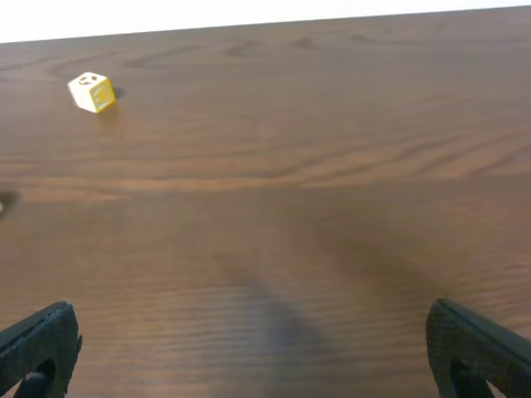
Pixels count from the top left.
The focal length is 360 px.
Please check if the block at pixel x=91, y=86's width goes beyond 0.1 m. Yes or no? -> No.
What distance separates the block at pixel x=91, y=86 from the camera? -> Approx. 0.374 m.
